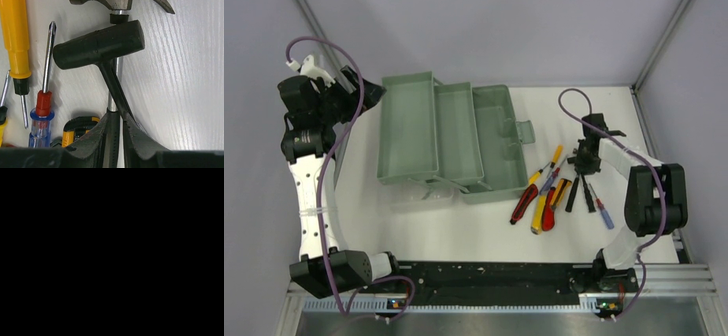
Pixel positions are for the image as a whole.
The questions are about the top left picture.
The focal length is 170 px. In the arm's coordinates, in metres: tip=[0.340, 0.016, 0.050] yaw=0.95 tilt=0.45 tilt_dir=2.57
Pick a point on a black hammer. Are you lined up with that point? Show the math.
Black hammer: pixel (99, 45)
Spot straight below the gripper: (117, 107)
Error right in the picture ≈ -0.013 m
Error up in the picture ≈ 0.061 m
Picture right, in the arm's axes = (cos(yaw), sin(yaw)) = (cos(0.95), sin(0.95)) = (0.582, 0.813)
Picture up, in the arm's axes = (-sin(yaw), cos(yaw)) = (-0.813, 0.582)
Move = error right × picture right + error up × picture up = -0.013 × (0.582, 0.813) + 0.061 × (-0.813, 0.582) = (-0.057, 0.025) m
Goal = tip + move = (0.340, 0.016) + (-0.057, 0.025) = (0.283, 0.041) m
Length of the move = √((-0.057)² + 0.025²) = 0.062 m
Lined up (within 0.02 m)? 0.062 ≥ 0.02, so no
